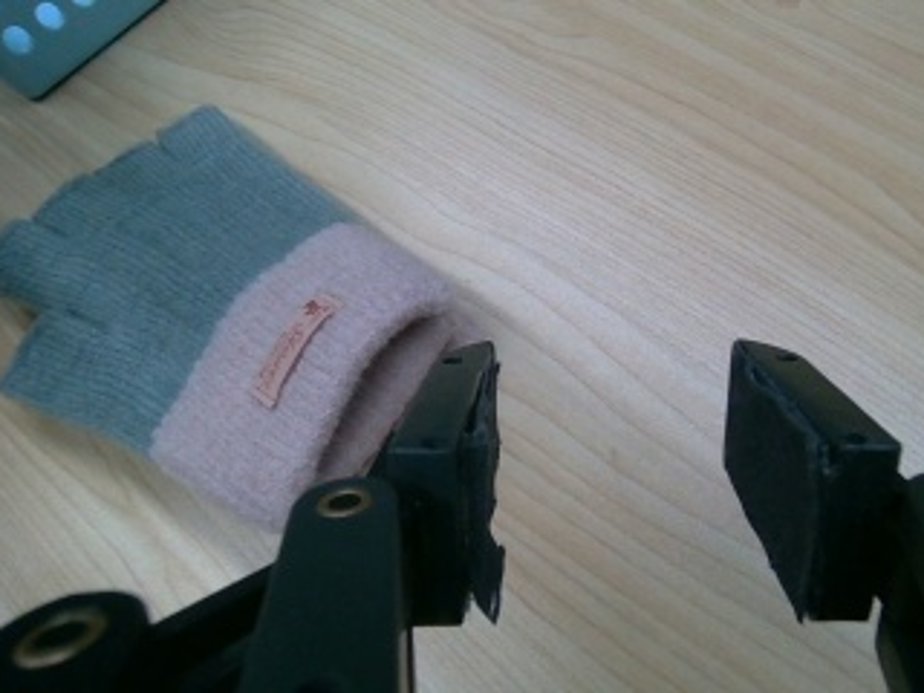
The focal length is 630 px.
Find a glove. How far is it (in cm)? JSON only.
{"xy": [243, 327], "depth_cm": 16.7}
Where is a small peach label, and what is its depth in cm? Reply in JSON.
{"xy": [324, 304], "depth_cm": 16.4}
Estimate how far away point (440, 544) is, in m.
0.072
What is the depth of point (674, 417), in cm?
18.9
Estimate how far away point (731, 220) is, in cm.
21.6
